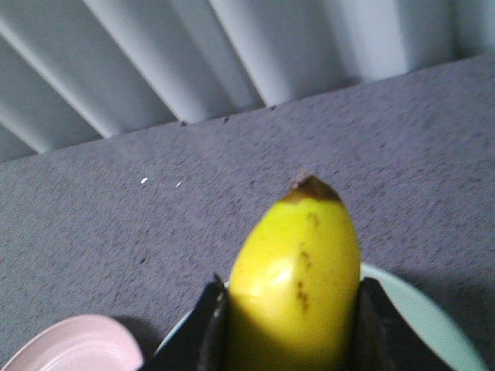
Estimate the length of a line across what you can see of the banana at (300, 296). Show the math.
True span ≈ 3.0 cm
Endpoints: (229, 289), (354, 302)
Span in pixels = √((354 - 229)² + (302 - 289)²) = 126 px
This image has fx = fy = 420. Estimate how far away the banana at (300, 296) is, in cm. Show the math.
Depth = focal length × true span / span in pixels = 420 × 3.0 / 126 = 10.0 cm
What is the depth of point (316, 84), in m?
0.48
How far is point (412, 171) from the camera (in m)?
0.36
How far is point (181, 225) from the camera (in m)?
0.43
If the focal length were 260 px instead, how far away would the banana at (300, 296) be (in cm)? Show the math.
Depth = focal length × true span / span in pixels = 260 × 3.0 / 126 = 6.2 cm
